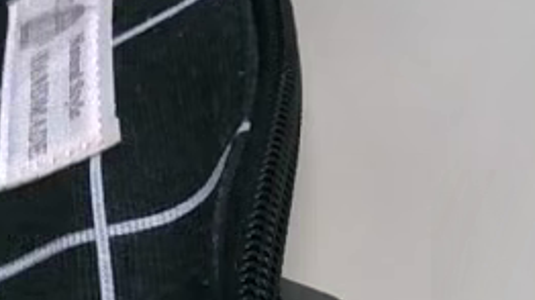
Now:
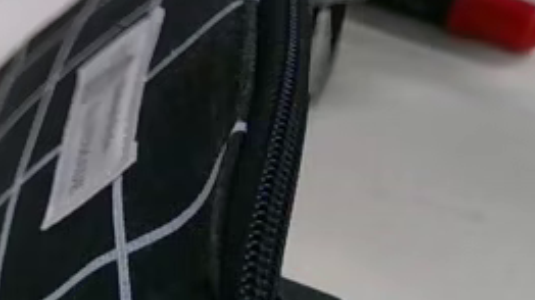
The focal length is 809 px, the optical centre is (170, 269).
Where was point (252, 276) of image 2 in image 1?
on the gripper
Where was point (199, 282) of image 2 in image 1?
on the gripper
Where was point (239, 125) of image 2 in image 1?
on the gripper
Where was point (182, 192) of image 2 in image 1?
on the gripper
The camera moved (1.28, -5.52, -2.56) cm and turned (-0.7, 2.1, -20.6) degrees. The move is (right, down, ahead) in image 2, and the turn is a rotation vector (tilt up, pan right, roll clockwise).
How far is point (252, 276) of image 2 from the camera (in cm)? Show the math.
In image 1: it moves with the camera, so can't triangulate
Depth ≈ 8.2 cm
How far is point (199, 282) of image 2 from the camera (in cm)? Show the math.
In image 1: it moves with the camera, so can't triangulate
Depth ≈ 9.0 cm
